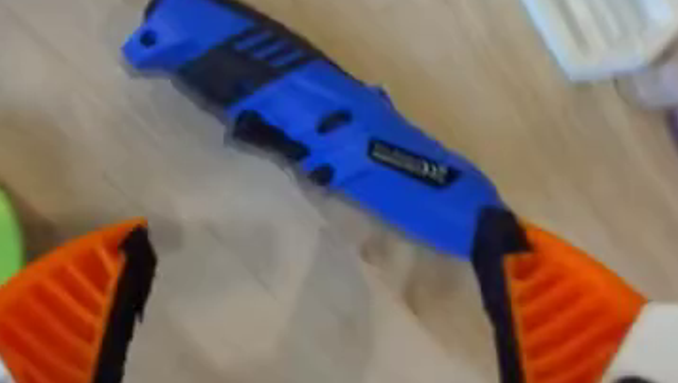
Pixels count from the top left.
What depth does the camera see the utility knife @ 313,116 at?
Around 302 mm.
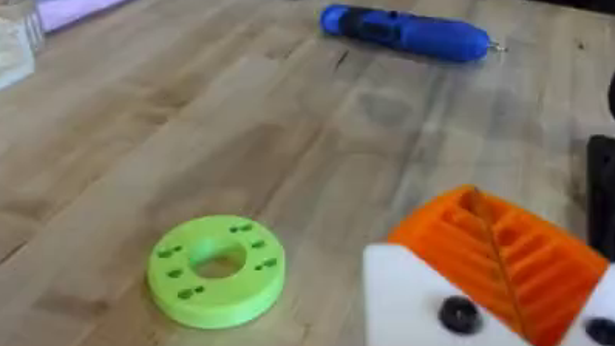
What depth does the camera see the spot at 540,178 at?
Around 488 mm.
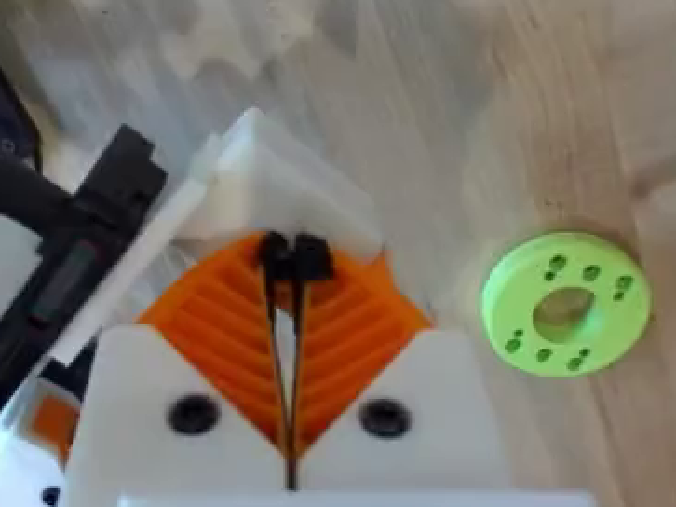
What depth does the camera see the spot at 62,250 at?
Around 177 mm.
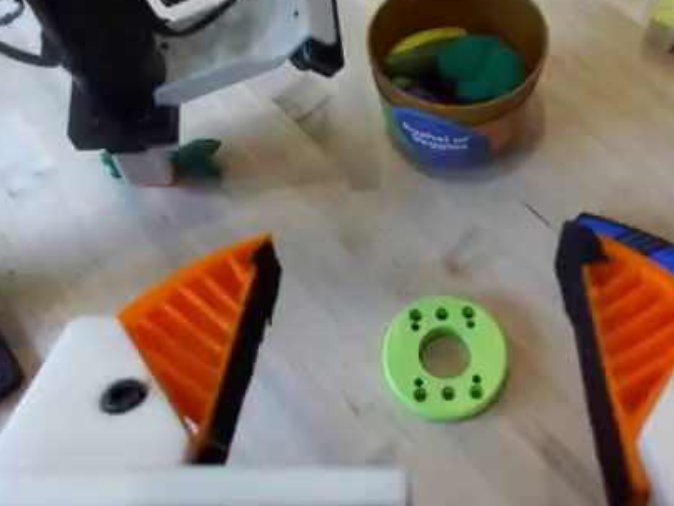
What depth does the camera see the spot at 29,101 at?
Around 627 mm.
